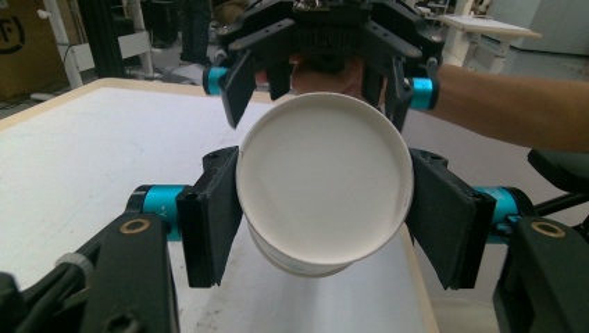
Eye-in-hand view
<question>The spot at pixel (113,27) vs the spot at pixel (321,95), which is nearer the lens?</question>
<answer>the spot at pixel (321,95)</answer>
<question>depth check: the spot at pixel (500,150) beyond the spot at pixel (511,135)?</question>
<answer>yes</answer>
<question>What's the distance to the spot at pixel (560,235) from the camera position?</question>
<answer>6.3 cm</answer>
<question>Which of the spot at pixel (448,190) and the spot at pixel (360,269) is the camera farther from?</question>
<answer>the spot at pixel (360,269)</answer>
